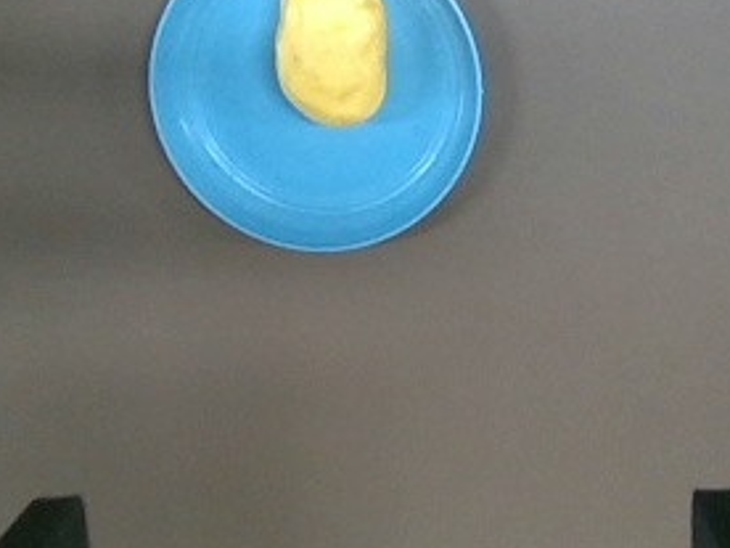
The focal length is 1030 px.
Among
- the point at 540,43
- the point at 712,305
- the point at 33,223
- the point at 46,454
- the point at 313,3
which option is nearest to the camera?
the point at 313,3

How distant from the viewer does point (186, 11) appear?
23.50 inches

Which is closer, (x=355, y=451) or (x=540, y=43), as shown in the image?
(x=540, y=43)

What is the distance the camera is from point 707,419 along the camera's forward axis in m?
0.661

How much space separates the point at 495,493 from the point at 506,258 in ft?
0.547

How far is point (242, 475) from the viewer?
72.5 centimetres

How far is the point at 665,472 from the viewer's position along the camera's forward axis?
67.9cm

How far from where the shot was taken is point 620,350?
653mm

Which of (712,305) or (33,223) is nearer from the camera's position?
(712,305)

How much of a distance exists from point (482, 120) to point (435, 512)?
0.273 m

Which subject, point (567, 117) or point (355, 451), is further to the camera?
point (355, 451)

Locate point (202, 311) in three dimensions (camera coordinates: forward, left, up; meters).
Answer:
(0.685, 0.104, -0.022)

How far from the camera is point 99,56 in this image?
0.634m

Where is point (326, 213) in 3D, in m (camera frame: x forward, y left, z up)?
(0.636, 0.023, 0.038)

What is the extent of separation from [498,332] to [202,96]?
0.776 feet

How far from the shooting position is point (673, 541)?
2.285 feet

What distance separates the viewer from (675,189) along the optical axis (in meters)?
0.610

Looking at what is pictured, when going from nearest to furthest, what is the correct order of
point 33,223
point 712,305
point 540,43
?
point 540,43
point 712,305
point 33,223

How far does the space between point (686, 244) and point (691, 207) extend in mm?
24

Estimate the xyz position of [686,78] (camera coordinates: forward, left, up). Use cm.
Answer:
(58.4, -19.0, 11.5)

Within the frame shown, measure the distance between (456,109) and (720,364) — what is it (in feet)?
0.777

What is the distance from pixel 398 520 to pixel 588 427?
14.6 cm

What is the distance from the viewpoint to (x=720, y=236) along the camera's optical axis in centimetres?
61.6
